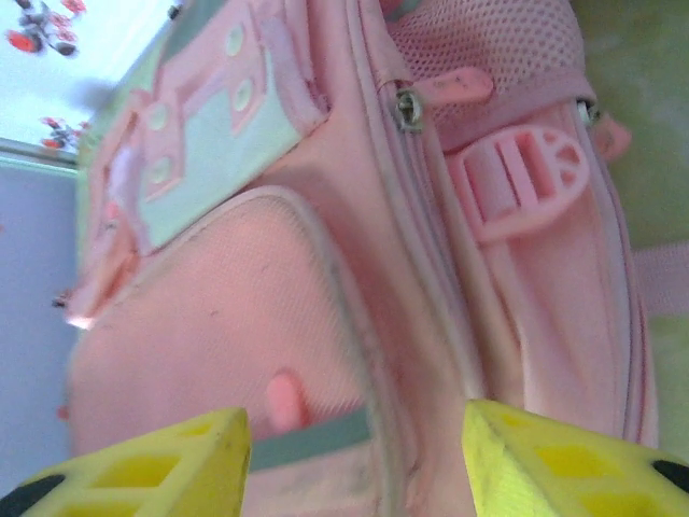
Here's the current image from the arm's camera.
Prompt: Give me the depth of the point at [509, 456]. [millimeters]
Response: about 67 mm

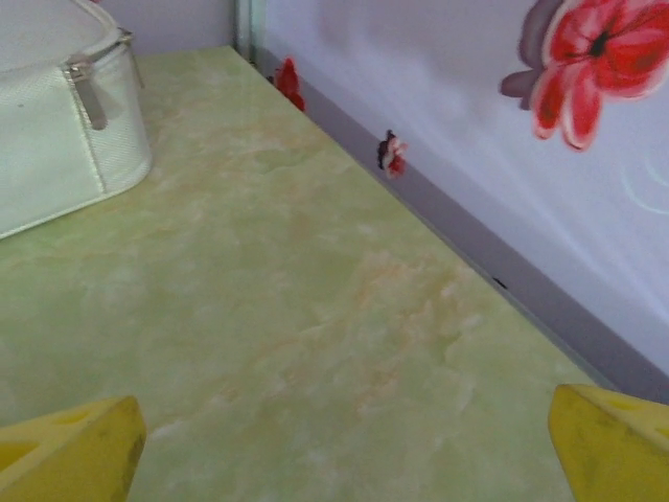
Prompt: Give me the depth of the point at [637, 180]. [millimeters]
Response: about 235 mm

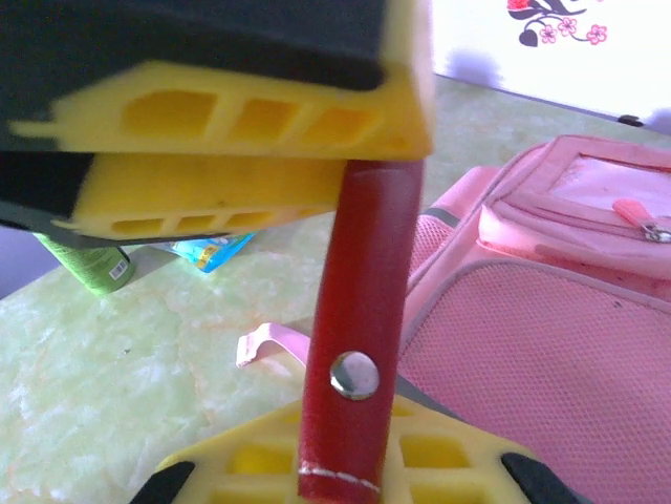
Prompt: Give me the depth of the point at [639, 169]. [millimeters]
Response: about 269 mm

